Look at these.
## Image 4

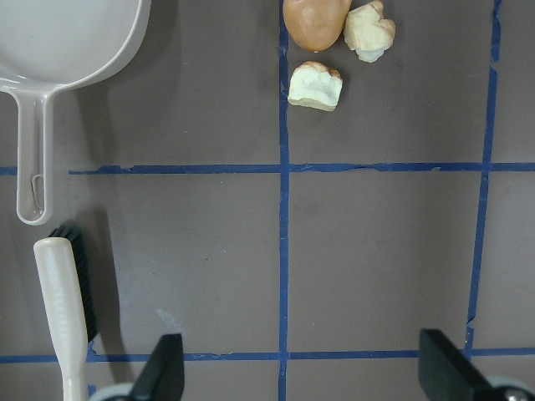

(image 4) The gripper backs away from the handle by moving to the right.
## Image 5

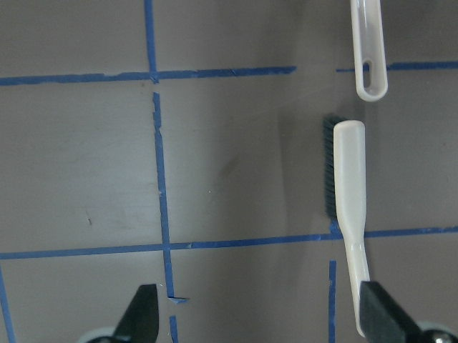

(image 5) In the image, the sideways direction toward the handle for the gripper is right.
